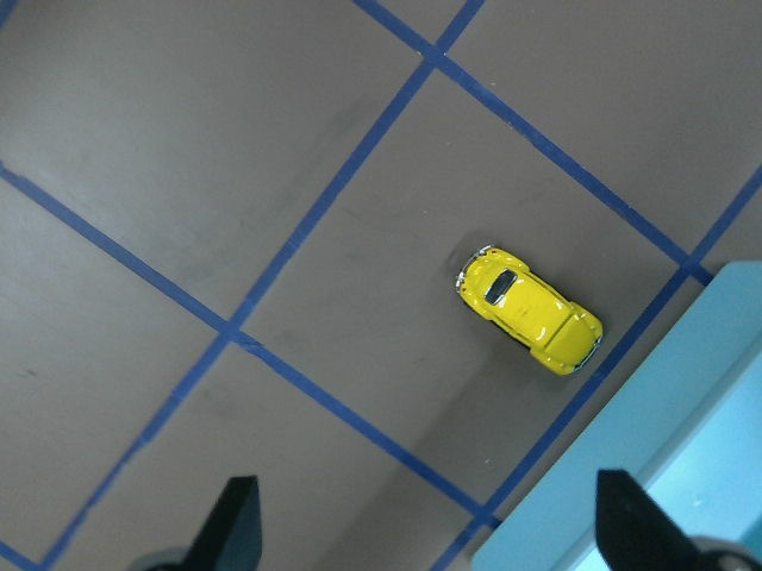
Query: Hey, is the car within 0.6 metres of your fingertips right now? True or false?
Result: true
